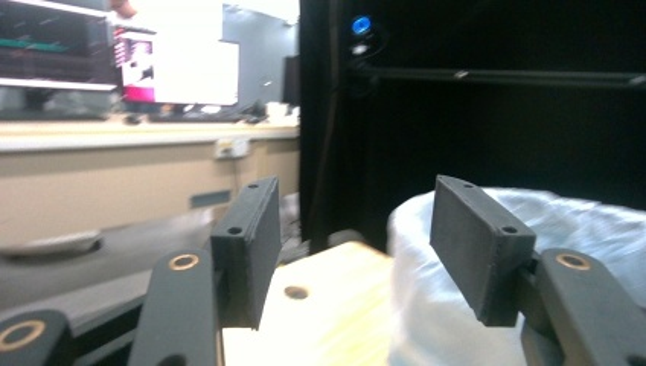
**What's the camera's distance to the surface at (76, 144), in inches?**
I'd estimate 47.6 inches.

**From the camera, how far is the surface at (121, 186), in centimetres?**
It's roughly 136.7 centimetres from the lens.

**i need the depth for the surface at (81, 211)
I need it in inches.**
51.1 inches or so.

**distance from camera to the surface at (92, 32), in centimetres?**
That's 145.0 centimetres.

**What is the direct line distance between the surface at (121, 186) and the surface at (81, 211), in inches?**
6.5 inches

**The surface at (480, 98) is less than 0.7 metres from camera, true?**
no

